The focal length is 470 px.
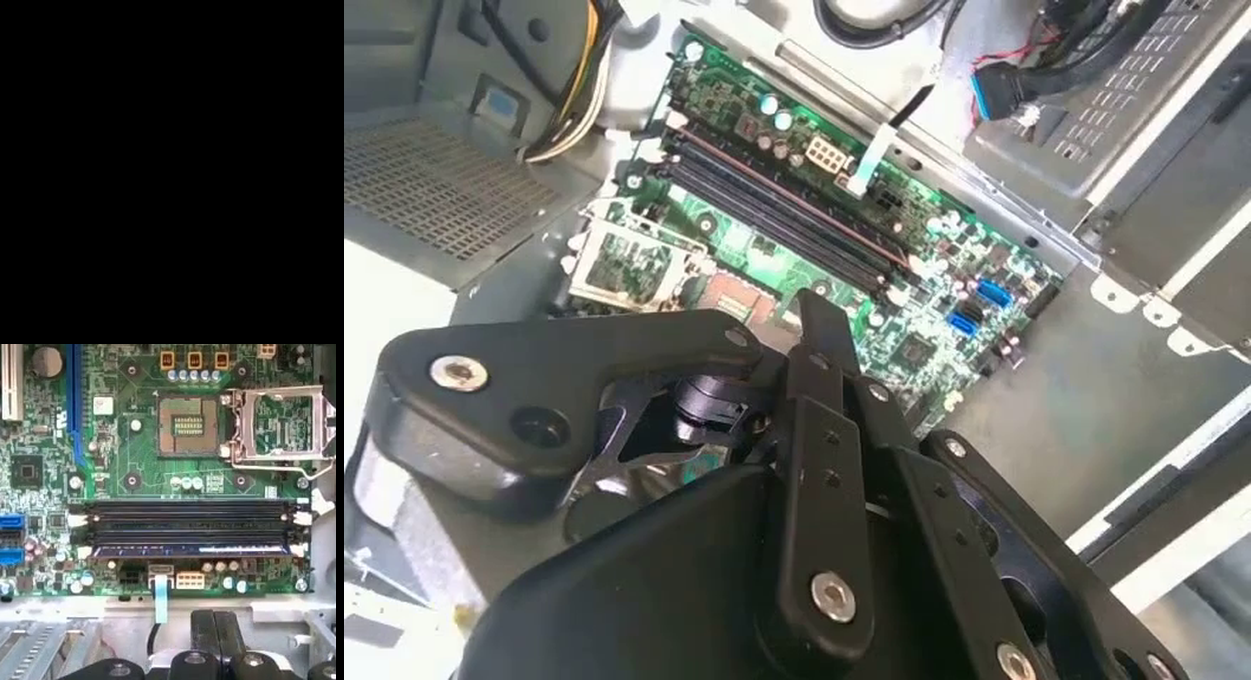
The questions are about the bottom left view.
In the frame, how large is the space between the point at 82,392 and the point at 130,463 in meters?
0.059

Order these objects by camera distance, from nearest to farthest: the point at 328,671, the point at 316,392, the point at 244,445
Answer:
the point at 328,671
the point at 316,392
the point at 244,445

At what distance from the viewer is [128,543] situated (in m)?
0.321

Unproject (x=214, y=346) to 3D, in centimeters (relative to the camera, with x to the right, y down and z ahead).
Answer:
(3.2, -11.2, 31.0)

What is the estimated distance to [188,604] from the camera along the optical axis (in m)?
0.344

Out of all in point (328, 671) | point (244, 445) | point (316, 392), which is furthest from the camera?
point (244, 445)

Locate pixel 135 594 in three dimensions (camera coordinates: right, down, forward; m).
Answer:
(-0.023, 0.057, 0.333)

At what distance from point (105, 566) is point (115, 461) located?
0.073 m

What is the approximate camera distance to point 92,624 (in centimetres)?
33.8

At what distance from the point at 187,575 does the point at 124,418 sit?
115 millimetres

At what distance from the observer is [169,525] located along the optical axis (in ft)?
1.052

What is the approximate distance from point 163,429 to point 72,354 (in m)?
0.078

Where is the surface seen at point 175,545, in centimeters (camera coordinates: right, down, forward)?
(0.5, 2.2, 31.6)

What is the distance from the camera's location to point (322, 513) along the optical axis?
0.324 metres

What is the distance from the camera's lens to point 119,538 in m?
0.322

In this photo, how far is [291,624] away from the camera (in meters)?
0.347

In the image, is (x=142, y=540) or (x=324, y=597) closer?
(x=142, y=540)

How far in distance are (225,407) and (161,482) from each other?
0.068m

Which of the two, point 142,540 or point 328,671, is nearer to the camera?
point 328,671

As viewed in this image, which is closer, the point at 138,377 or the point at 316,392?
the point at 316,392

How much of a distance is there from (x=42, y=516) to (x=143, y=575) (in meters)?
0.081

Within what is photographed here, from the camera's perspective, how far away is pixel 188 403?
314 mm

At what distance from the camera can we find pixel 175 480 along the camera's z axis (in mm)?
322
